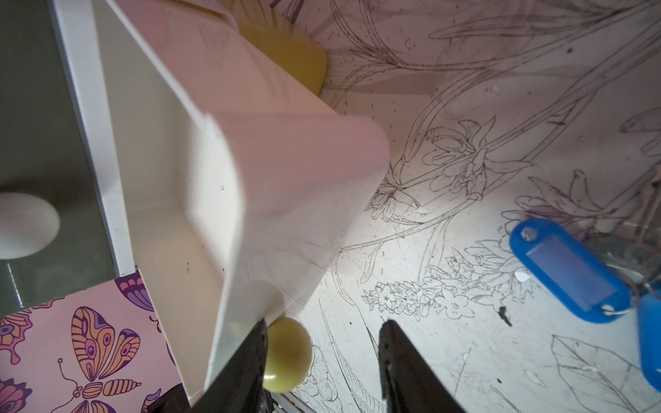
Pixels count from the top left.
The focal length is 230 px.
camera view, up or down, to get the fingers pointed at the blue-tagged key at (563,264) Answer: Up.
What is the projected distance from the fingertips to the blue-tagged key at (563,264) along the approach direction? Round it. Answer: Approximately 2 cm.
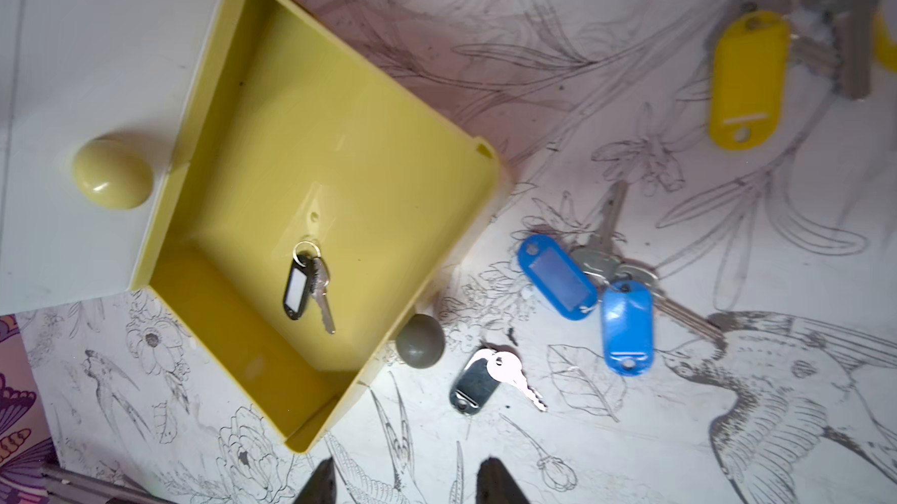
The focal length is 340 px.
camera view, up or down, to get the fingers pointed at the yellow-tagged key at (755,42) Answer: Up.
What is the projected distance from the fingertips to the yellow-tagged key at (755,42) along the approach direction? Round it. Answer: Approximately 10 cm.
